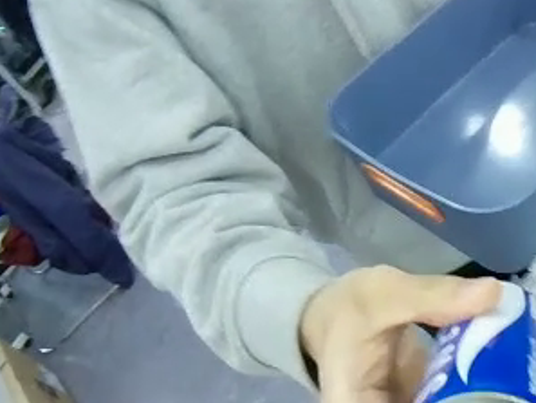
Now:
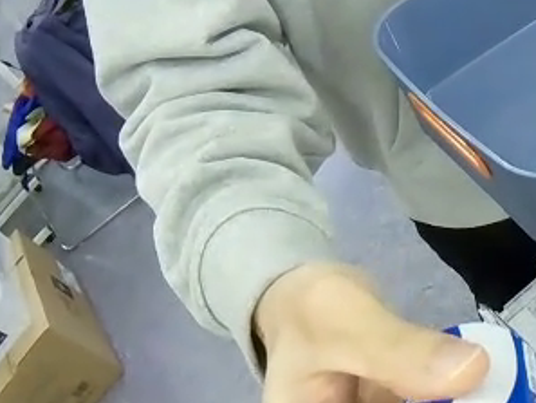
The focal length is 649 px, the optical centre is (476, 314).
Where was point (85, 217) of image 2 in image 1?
[59, 320]
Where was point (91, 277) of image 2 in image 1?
[72, 377]
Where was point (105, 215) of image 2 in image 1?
[79, 316]
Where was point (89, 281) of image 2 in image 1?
[71, 381]
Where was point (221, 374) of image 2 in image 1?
out of view
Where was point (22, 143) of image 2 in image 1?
out of view
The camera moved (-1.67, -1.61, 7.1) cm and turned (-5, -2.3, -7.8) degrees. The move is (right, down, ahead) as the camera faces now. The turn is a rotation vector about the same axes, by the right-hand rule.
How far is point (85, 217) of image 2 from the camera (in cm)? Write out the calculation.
Match in image 1: (59, 320)
Lens distortion: too large to triangulate
Depth by eye ≈ 228.4 cm
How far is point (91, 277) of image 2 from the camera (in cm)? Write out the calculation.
Match in image 1: (72, 377)
Lens distortion: too large to triangulate
Depth by eye ≈ 212.2 cm
